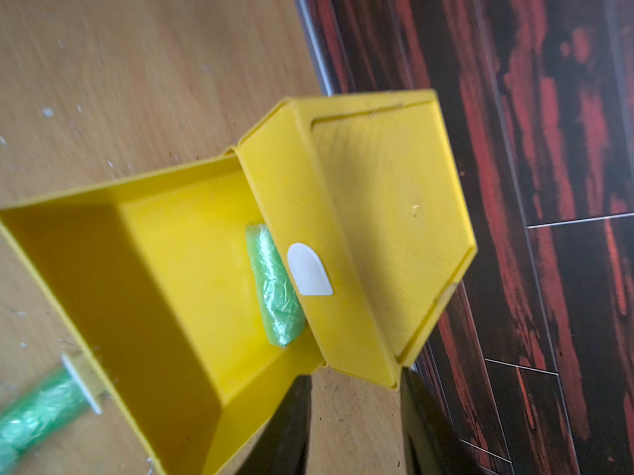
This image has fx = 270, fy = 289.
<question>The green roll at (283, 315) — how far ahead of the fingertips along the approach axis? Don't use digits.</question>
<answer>Thirteen centimetres</answer>
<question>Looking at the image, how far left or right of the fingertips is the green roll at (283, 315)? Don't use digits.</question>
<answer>Left by six centimetres</answer>
